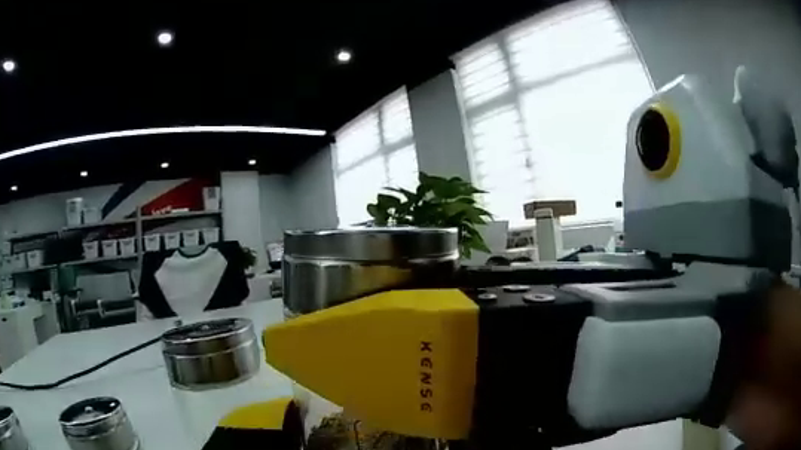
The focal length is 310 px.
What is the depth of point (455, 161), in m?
2.673
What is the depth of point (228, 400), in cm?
12.8
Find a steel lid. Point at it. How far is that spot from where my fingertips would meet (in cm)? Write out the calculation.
Where the fingertips would meet: pixel (371, 382), depth ≈ 12.4 cm
Steel lid: pixel (370, 265), depth ≈ 7.0 cm
Forward = object depth - fingertip depth = 7.0 - 12.4 = -5.4 cm
Right of the fingertips ≈ 0.1 cm
Down from the fingertips ≈ -5.0 cm
Total distance = sqrt(forward^2 + right^2 + down^2) = sqrt((-5.4)^2 + 0.1^2 + (-5.0)^2) = 7.4 cm
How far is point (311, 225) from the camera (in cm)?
503.9
